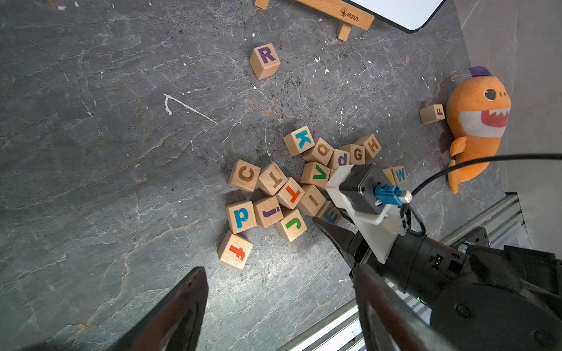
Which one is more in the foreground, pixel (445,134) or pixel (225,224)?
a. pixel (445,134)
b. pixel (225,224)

b

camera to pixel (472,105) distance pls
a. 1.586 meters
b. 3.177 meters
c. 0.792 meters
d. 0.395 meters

d

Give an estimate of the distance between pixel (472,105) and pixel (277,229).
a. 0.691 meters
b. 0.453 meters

b

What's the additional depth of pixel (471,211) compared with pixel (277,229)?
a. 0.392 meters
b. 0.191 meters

b

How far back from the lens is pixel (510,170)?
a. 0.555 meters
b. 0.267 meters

a

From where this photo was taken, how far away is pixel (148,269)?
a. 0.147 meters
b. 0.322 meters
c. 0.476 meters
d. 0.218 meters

d

